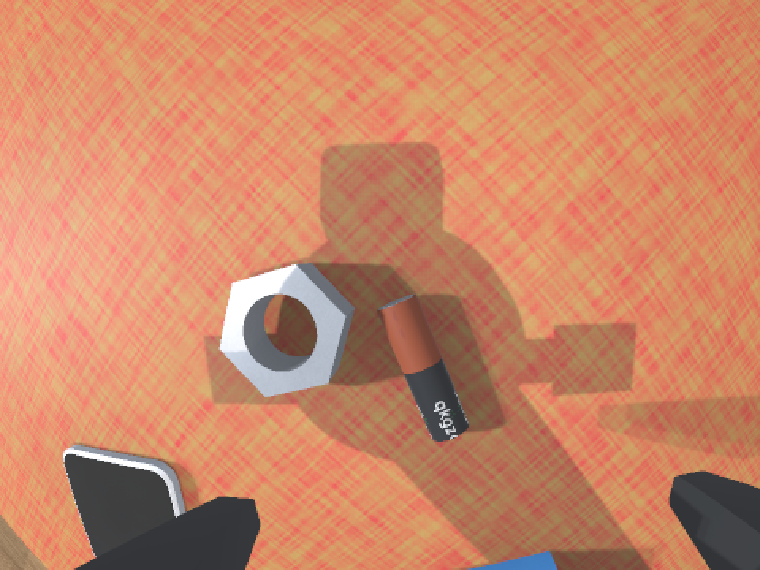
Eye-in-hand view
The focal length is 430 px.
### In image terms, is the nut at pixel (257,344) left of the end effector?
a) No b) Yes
b) Yes

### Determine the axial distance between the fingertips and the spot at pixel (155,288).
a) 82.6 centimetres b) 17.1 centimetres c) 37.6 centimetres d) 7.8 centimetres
d) 7.8 centimetres

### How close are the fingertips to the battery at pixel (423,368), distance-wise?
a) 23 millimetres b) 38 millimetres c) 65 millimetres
c) 65 millimetres

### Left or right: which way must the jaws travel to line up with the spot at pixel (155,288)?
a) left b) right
a) left

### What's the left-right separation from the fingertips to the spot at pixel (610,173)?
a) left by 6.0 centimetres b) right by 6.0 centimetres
b) right by 6.0 centimetres

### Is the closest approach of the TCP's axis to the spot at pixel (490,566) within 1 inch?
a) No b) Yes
a) No

